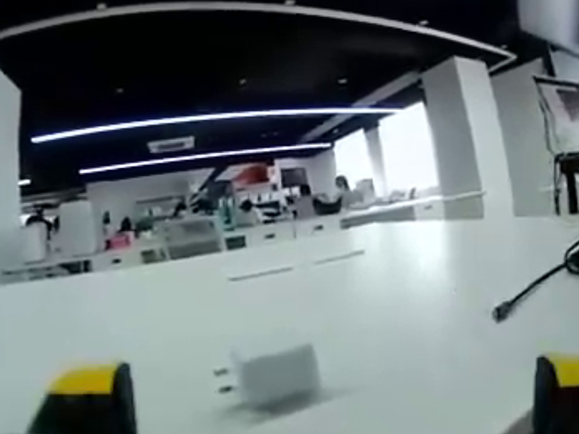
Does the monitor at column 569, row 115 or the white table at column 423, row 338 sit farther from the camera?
monitor
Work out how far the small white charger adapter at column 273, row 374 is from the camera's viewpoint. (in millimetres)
196
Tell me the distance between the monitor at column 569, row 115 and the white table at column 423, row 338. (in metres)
0.937
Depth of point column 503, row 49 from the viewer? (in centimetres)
391.8
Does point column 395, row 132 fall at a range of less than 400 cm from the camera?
No
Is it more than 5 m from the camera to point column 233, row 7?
No
